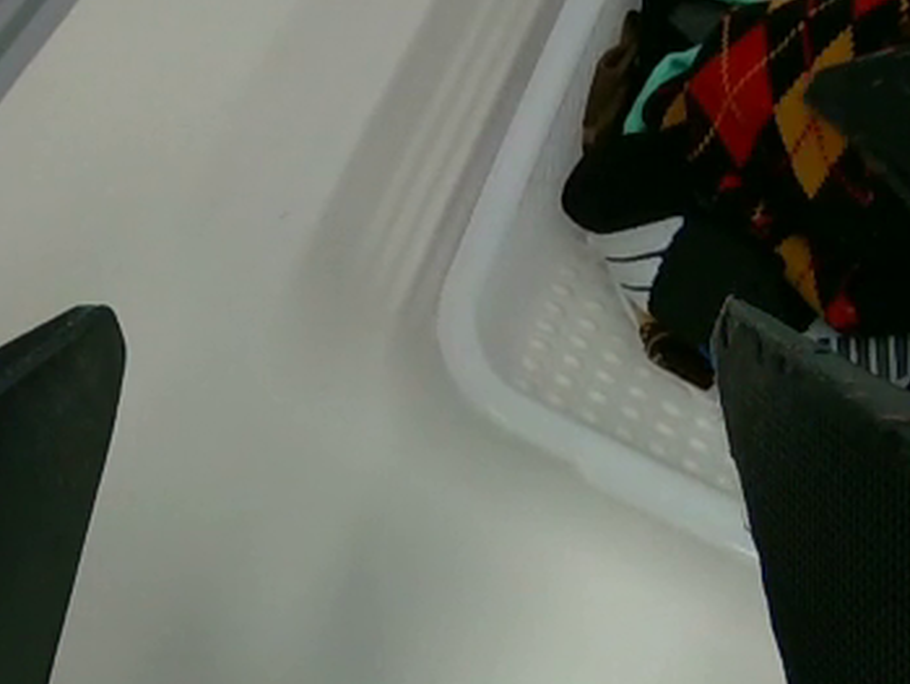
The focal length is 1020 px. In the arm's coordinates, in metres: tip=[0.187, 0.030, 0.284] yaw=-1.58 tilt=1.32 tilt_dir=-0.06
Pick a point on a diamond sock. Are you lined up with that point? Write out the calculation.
Diamond sock: at (776, 97)
Going straight down, the gripper lands at: (286, 547)
Gap right in the image ≈ 0.159 m
Gap up in the image ≈ 0.143 m
Image right, in the arm's axes = (cos(yaw), sin(yaw)) = (cos(-1.58), sin(-1.58)) = (-0.009, -1.000)
Image up, in the arm's axes = (-sin(yaw), cos(yaw)) = (1.000, -0.009)
Move = gap right × image right + gap up × image up = 0.159 × (-0.009, -1.000) + 0.143 × (1.000, -0.009) = (0.142, -0.160) m
Target = tip + move = (0.187, 0.030) + (0.142, -0.160) = (0.329, -0.130) m
Distance to move = √(0.142² + (-0.160)²) = 0.214 m
Lined up (within 0.02 m)? 0.214 ≥ 0.02, so no
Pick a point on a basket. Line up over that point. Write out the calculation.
Basket: at (596, 368)
Going straight down, the gripper lands at: (286, 547)
Gap right in the image ≈ 0.128 m
Gap up in the image ≈ 0.076 m
Image right, in the arm's axes = (cos(yaw), sin(yaw)) = (cos(-1.58), sin(-1.58)) = (-0.009, -1.000)
Image up, in the arm's axes = (-sin(yaw), cos(yaw)) = (1.000, -0.009)
Move = gap right × image right + gap up × image up = 0.128 × (-0.009, -1.000) + 0.076 × (1.000, -0.009) = (0.075, -0.129) m
Target = tip + move = (0.187, 0.030) + (0.075, -0.129) = (0.262, -0.099) m
Distance to move = √(0.075² + (-0.129)²) = 0.149 m
Already lined up (within 0.02 m)? 0.149 ≥ 0.02, so no
